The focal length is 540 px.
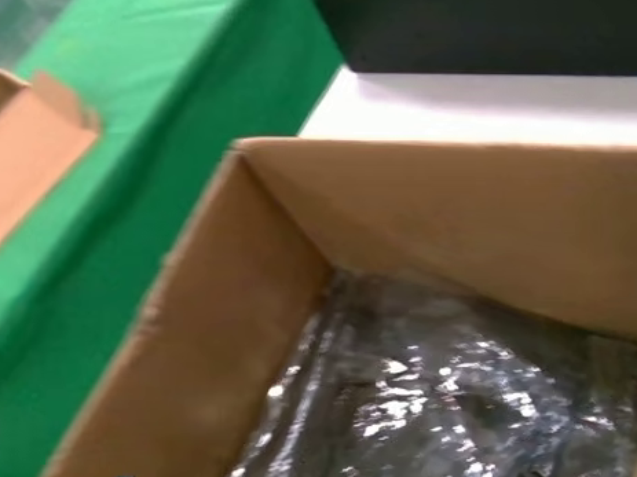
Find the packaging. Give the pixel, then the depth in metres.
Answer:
(420, 447), 0.283 metres

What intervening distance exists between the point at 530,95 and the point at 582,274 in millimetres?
222

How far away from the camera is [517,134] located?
426mm

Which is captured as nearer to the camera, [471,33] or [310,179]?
[310,179]

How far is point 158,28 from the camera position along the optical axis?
2.959 feet

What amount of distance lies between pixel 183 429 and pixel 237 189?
138mm

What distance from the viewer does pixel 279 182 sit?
31.7 cm

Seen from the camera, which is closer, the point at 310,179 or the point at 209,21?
the point at 310,179

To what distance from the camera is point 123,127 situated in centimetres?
77.0

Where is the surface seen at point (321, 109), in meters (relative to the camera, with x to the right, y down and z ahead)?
(0.003, -0.130, 0.551)

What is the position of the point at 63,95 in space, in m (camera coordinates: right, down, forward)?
(-0.392, -0.220, 0.828)

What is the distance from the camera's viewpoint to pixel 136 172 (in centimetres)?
74.9

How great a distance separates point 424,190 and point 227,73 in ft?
2.105

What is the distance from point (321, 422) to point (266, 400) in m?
0.046

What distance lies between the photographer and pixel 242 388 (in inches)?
12.99

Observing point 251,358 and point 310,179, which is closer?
point 310,179

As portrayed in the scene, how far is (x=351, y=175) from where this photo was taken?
0.925 feet

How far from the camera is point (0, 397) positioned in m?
0.649
